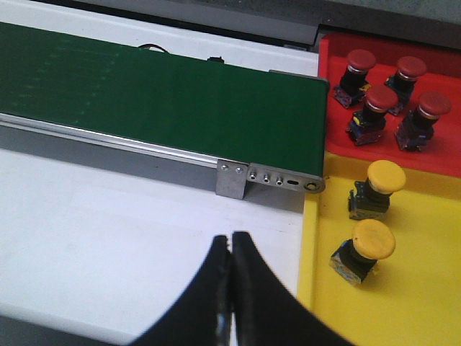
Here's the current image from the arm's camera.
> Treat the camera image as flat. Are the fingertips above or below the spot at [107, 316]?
Above
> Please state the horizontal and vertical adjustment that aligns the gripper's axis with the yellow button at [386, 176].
155 millimetres right; 67 millimetres down
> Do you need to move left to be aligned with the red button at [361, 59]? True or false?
False
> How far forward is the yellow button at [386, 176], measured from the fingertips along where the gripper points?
237 millimetres
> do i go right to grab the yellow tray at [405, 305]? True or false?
True
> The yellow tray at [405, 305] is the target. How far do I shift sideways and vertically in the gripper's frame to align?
174 millimetres right; 189 millimetres down
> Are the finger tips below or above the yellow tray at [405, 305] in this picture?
Above
